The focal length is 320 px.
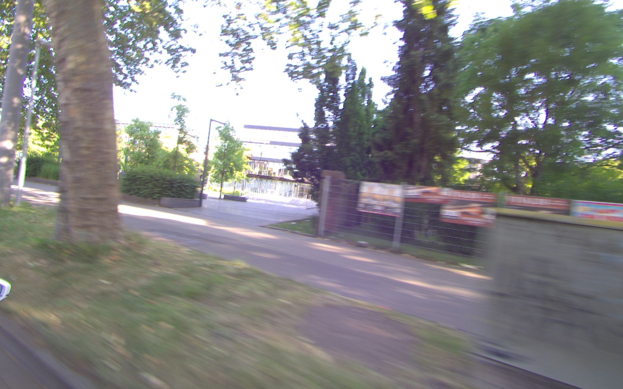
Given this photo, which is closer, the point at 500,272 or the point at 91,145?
the point at 500,272

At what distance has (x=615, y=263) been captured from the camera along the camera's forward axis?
7.24 ft

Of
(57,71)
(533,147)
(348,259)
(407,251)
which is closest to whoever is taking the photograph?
(57,71)

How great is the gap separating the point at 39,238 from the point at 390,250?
7908 millimetres

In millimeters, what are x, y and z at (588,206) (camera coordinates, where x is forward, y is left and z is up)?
(7074, -6109, -260)

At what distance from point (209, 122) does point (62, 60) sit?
13365 millimetres

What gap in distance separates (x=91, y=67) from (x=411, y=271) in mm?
6583

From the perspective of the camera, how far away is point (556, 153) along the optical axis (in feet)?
32.1

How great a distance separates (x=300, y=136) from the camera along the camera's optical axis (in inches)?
716

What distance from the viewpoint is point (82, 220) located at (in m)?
4.46

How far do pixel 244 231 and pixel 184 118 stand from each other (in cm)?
1925

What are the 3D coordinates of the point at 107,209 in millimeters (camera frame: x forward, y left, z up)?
(4655, 2940, -215)

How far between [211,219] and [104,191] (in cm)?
774

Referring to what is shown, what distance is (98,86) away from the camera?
14.9 feet

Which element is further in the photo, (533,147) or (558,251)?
(533,147)

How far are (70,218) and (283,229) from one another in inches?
296

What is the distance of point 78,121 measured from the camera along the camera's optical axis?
4466mm

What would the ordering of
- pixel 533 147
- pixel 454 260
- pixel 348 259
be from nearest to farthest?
pixel 348 259
pixel 454 260
pixel 533 147

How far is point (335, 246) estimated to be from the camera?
30.5ft

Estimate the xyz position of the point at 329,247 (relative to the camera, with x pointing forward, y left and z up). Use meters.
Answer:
(8.87, -0.49, -1.42)

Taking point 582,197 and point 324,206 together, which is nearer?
point 582,197

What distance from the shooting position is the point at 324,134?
17021 millimetres

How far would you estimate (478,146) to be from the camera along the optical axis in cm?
1060
